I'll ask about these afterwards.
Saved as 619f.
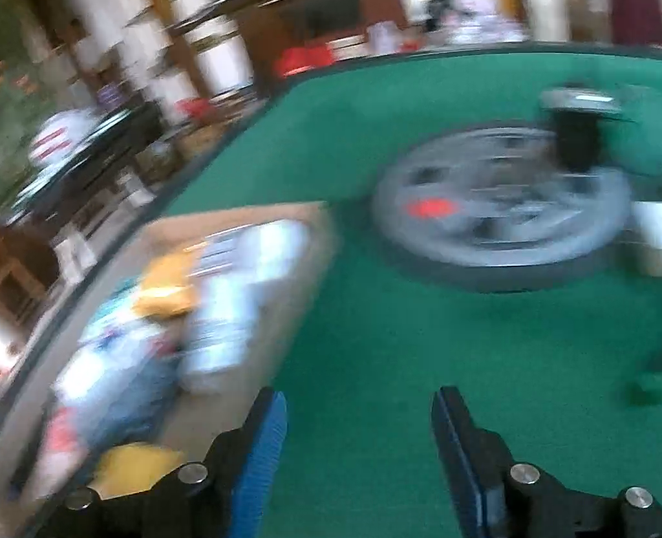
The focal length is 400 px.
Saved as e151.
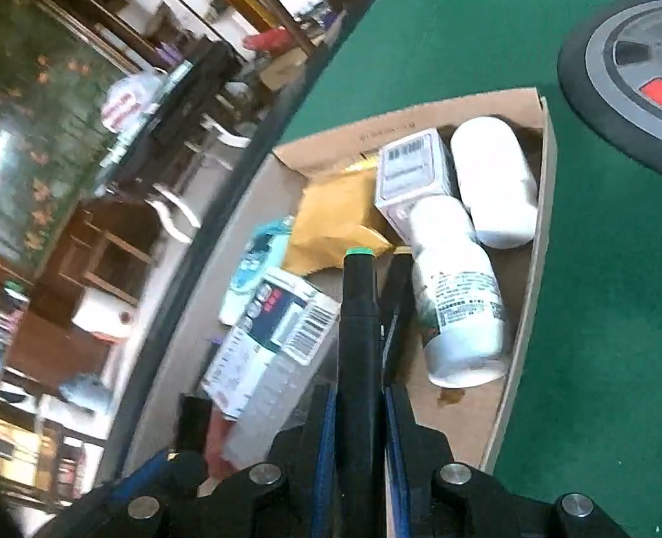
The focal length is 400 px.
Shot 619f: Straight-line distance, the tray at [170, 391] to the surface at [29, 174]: 3.05m.
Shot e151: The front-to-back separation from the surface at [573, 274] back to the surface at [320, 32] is 1.86m.
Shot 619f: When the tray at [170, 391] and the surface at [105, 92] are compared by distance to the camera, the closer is the tray at [170, 391].
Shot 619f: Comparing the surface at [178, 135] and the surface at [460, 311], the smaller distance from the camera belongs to the surface at [460, 311].
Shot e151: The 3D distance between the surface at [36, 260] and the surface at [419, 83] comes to 2.87m.
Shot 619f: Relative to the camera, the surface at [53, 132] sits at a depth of 1.48m.
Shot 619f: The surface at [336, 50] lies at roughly 2.16m from the camera.
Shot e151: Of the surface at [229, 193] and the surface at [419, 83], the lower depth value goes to the surface at [419, 83].
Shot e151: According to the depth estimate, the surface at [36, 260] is 2.21m from the camera.
